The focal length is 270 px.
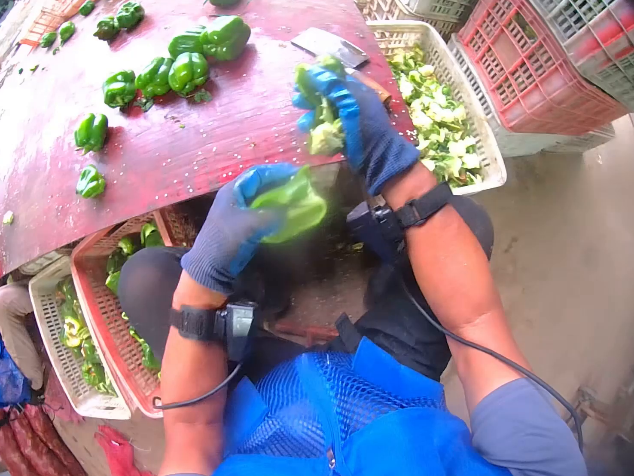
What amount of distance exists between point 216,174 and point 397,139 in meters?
0.314

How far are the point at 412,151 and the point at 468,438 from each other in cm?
30.0

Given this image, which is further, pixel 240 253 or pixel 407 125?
pixel 407 125

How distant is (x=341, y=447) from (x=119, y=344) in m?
0.685

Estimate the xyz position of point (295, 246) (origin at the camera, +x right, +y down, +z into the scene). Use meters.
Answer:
(-0.062, 0.024, 0.771)

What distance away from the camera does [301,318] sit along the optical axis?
0.770 meters

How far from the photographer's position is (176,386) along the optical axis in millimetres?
234

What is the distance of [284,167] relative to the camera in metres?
0.294

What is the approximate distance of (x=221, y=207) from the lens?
0.851 ft

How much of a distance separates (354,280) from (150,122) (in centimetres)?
67.6

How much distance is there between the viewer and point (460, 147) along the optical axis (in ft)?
1.810

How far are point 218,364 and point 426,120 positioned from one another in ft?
2.051

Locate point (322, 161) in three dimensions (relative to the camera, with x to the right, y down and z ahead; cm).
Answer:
(1.0, -12.6, 42.1)

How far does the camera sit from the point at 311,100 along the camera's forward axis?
28.1 cm

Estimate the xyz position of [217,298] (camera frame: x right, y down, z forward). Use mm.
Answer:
(-107, 65, 268)

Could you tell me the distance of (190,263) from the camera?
0.825 ft

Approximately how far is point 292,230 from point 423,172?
0.161 m

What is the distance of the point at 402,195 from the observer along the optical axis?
10.54 inches

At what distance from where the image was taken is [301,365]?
29.8 centimetres
